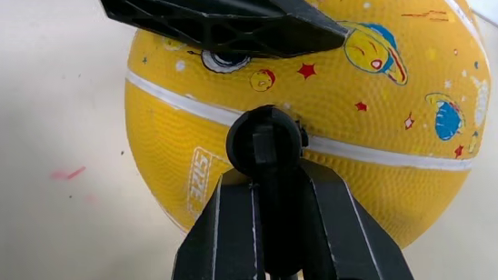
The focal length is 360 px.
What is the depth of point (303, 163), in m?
0.091
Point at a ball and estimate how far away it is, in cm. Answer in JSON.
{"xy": [390, 105], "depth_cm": 10.2}
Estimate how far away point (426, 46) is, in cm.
10.6
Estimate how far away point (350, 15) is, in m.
0.105
